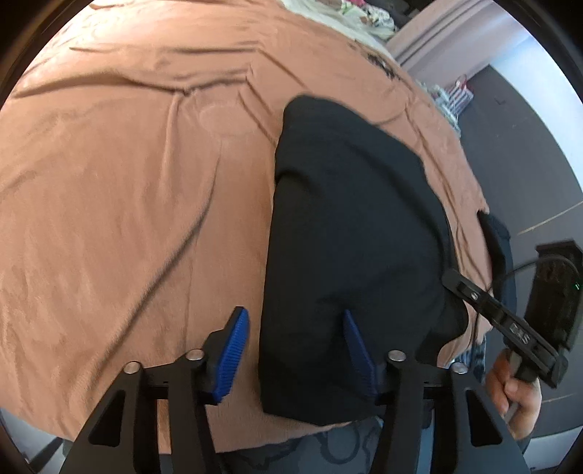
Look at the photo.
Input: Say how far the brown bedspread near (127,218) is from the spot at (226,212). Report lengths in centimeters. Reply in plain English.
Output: Roughly 6.4 centimetres in a straight line.
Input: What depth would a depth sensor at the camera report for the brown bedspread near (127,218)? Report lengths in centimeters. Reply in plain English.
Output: Approximately 10.5 centimetres.
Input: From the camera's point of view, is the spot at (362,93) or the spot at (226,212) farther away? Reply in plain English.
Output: The spot at (362,93) sits farther back.
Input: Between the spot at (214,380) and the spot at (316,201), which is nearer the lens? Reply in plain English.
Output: The spot at (214,380), it seems.
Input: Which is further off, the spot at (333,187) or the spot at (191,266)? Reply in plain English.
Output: The spot at (333,187), by depth.
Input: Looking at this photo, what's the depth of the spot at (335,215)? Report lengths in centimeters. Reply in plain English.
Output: It's 13.3 centimetres away.
